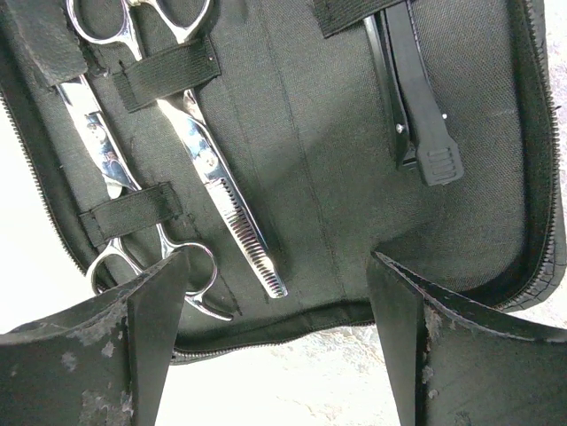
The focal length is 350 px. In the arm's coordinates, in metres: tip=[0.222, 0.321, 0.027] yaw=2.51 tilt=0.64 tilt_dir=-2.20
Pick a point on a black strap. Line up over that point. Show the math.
Black strap: pixel (186, 66)
Where the gripper would land: (277, 250)
Offset right in the image ~ -0.035 m
Offset up in the image ~ 0.080 m
Image right, in the arm's axes = (cos(yaw), sin(yaw)) = (cos(2.51), sin(2.51)) = (-0.807, 0.590)
Image up, in the arm's axes = (-sin(yaw), cos(yaw)) = (-0.590, -0.807)
Move = offset right * image right + offset up * image up = -0.035 * (-0.807, 0.590) + 0.080 * (-0.590, -0.807) = (-0.019, -0.085) m
Goal = tip + move = (0.222, 0.321) + (-0.019, -0.085) = (0.203, 0.236) m
Length of the move = sqrt((-0.019)**2 + (-0.085)**2) = 0.087 m
Lined up to begin with (within 0.02 m)? 0.087 >= 0.02, so no
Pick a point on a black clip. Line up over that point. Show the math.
Black clip: pixel (422, 139)
Where the gripper would land: (277, 250)
Offset right in the image ~ 0.047 m
Offset up in the image ~ 0.051 m
Image right, in the arm's axes = (cos(yaw), sin(yaw)) = (cos(2.51), sin(2.51)) = (-0.807, 0.590)
Image up, in the arm's axes = (-sin(yaw), cos(yaw)) = (-0.590, -0.807)
Move = offset right * image right + offset up * image up = 0.047 * (-0.807, 0.590) + 0.051 * (-0.590, -0.807) = (-0.068, -0.013) m
Goal = tip + move = (0.222, 0.321) + (-0.068, -0.013) = (0.154, 0.308) m
Length of the move = sqrt((-0.068)**2 + (-0.013)**2) = 0.069 m
Lined up to begin with (within 0.02 m)? 0.069 >= 0.02, so no
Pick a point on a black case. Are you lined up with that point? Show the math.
Black case: pixel (294, 106)
Where the gripper would land: (277, 250)
Offset right in the image ~ 0.007 m
Offset up in the image ~ 0.065 m
Image right, in the arm's axes = (cos(yaw), sin(yaw)) = (cos(2.51), sin(2.51)) = (-0.807, 0.590)
Image up, in the arm's axes = (-sin(yaw), cos(yaw)) = (-0.590, -0.807)
Move = offset right * image right + offset up * image up = 0.007 * (-0.807, 0.590) + 0.065 * (-0.590, -0.807) = (-0.044, -0.048) m
Goal = tip + move = (0.222, 0.321) + (-0.044, -0.048) = (0.178, 0.273) m
Length of the move = sqrt((-0.044)**2 + (-0.048)**2) = 0.065 m
Lined up (within 0.02 m)? 0.065 >= 0.02, so no
